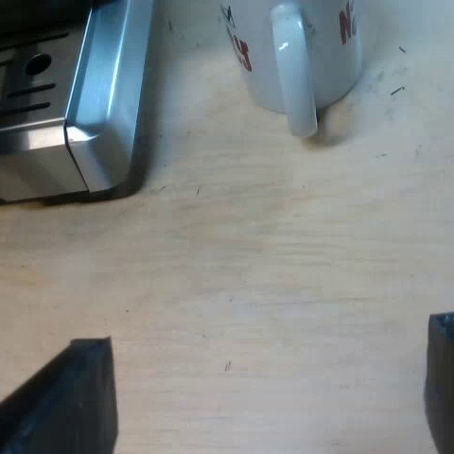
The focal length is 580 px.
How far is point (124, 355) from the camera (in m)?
0.313
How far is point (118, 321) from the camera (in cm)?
32.6
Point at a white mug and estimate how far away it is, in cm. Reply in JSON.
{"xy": [300, 47], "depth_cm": 30.2}
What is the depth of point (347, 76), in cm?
36.7
